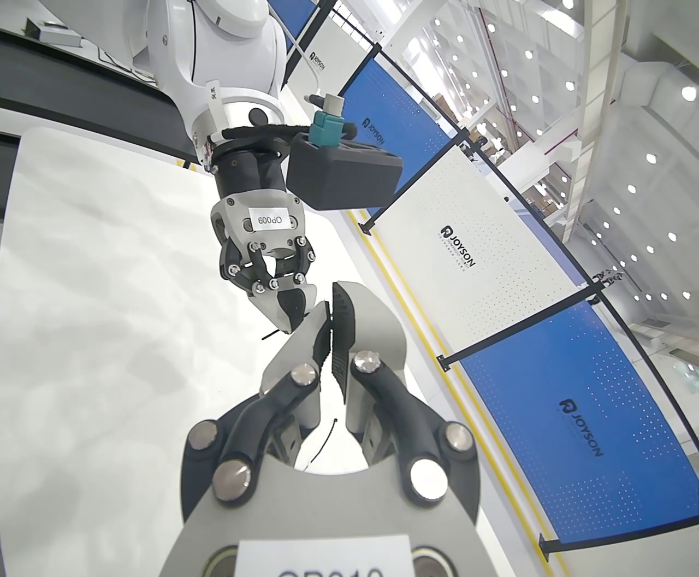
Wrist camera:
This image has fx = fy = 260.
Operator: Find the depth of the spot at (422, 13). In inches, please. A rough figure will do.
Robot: 152 inches.
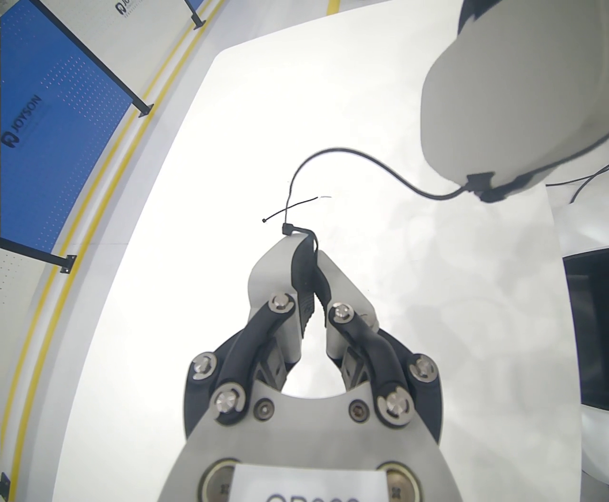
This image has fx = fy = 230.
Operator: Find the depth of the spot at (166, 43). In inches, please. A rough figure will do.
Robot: 81 inches.
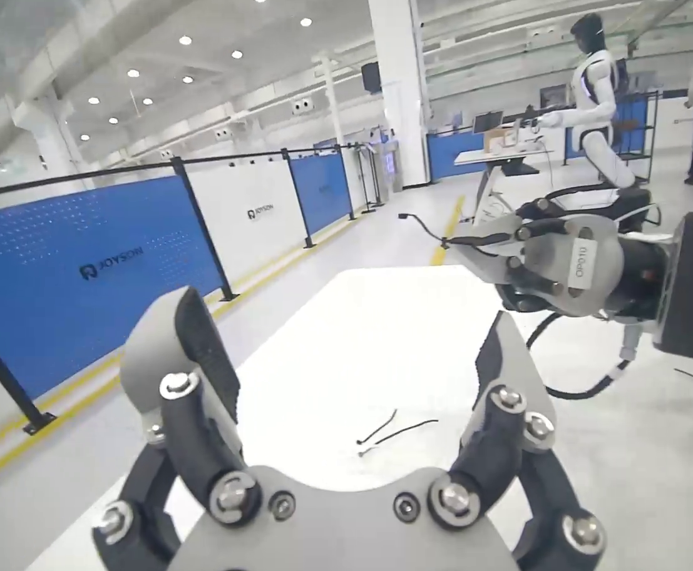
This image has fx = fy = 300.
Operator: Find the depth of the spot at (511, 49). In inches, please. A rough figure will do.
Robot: 190 inches.
